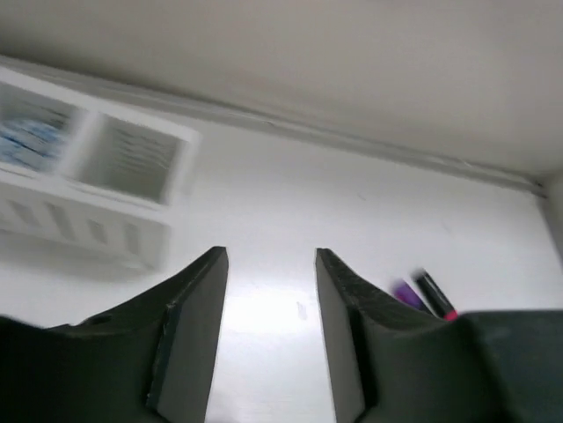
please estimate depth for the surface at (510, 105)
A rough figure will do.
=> 54cm.
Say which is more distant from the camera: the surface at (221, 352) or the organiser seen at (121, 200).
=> The surface at (221, 352) is deeper.
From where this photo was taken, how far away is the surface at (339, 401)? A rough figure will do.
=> 9cm.
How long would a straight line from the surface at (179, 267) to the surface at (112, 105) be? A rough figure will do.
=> Somewhere around 19cm.
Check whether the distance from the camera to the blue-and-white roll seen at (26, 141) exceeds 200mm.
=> yes
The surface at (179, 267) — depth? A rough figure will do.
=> It's 40cm away.
